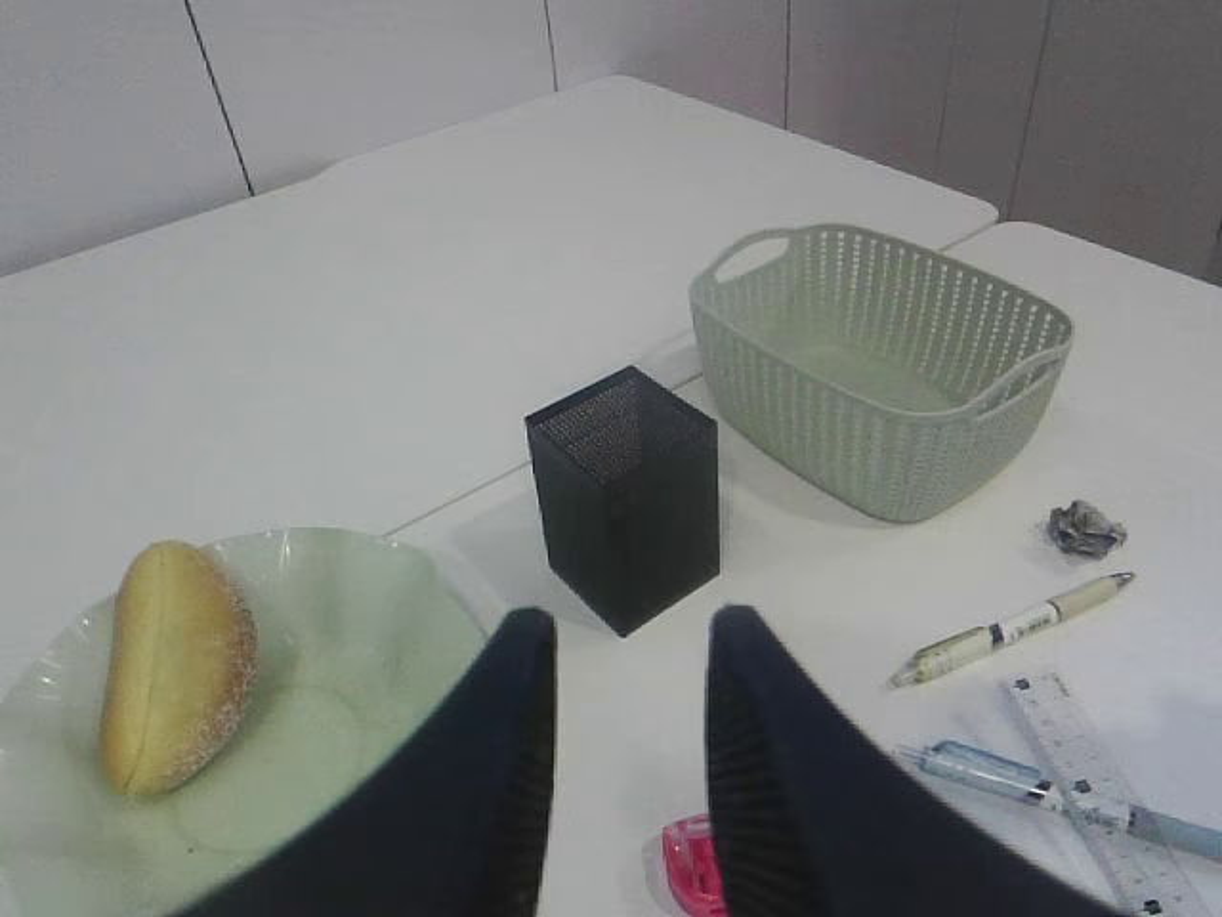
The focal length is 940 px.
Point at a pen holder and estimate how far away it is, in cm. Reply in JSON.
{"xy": [621, 449], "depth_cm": 52.7}
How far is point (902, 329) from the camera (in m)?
0.65
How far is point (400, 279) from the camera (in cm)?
84.2
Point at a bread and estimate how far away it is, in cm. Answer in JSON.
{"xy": [184, 629], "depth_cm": 43.4}
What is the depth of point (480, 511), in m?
0.59
